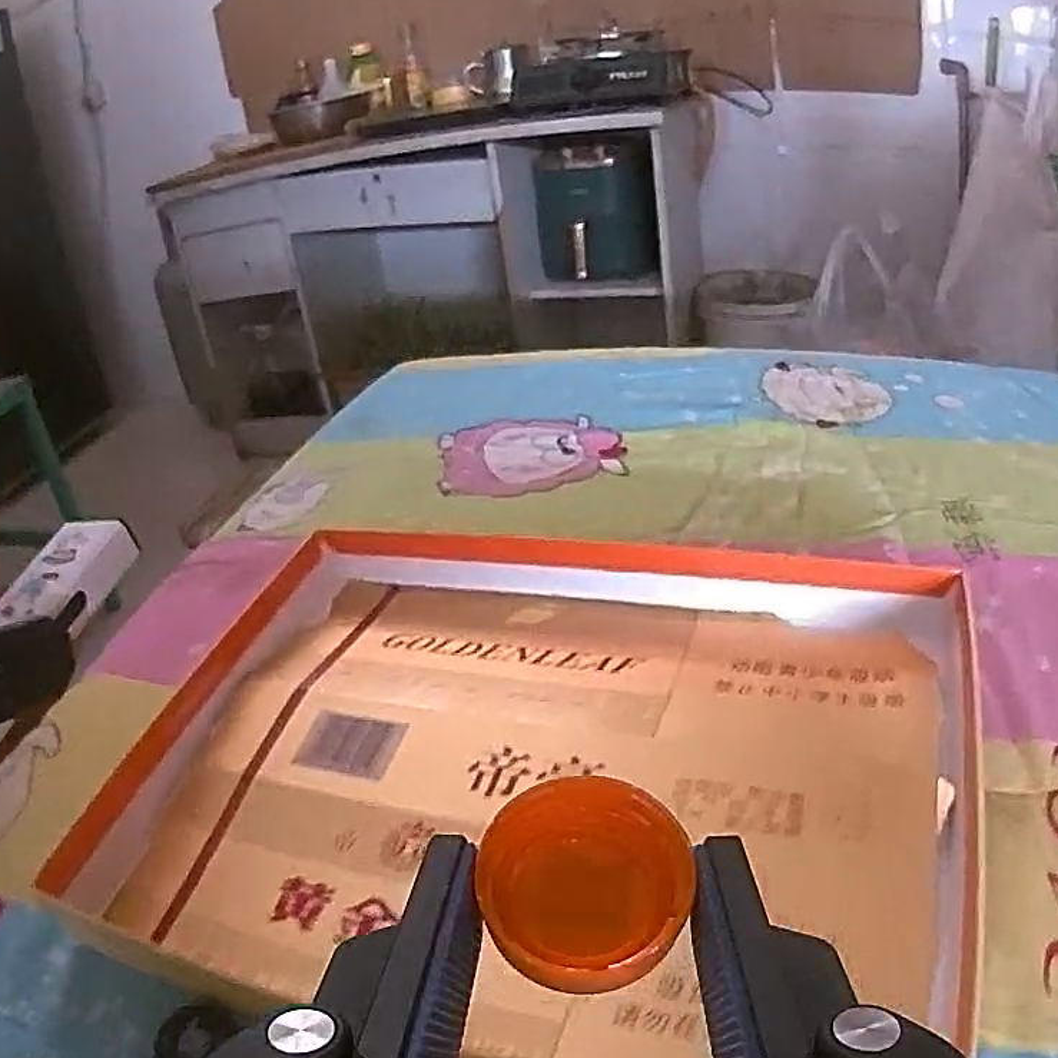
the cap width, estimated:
30 millimeters
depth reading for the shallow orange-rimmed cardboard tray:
330 millimeters
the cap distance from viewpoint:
116 millimeters
